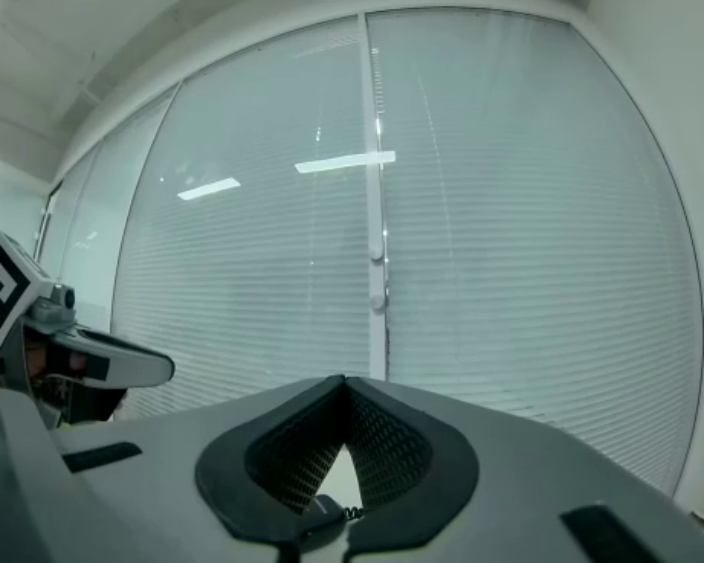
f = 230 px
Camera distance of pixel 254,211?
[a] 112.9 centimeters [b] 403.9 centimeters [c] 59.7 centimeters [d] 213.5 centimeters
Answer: [c]
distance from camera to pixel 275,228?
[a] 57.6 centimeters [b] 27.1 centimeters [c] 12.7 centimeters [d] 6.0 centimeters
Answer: [a]
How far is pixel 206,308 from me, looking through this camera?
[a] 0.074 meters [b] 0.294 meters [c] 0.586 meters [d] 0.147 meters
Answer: [c]
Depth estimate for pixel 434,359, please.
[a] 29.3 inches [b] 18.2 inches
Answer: [b]
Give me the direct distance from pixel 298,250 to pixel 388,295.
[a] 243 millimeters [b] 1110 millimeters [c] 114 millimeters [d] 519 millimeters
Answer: [a]
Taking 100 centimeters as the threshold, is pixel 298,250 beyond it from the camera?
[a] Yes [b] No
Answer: [b]
